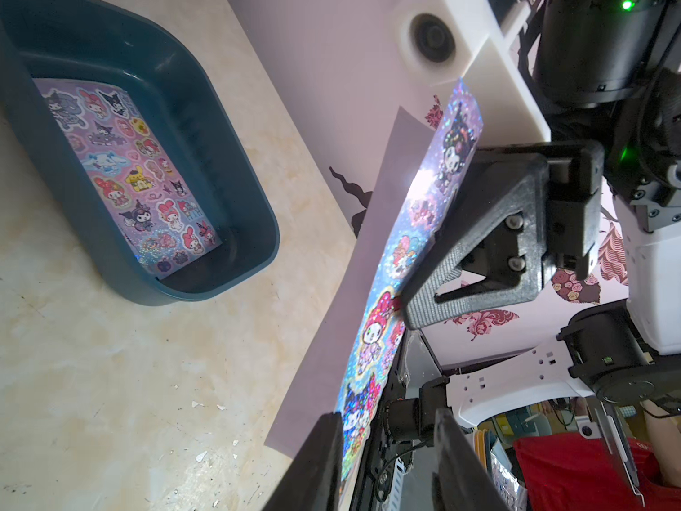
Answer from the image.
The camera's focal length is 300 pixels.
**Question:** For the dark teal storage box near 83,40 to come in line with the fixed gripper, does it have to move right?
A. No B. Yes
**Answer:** B

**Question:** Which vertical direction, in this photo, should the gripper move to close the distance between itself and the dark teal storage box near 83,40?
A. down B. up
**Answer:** B

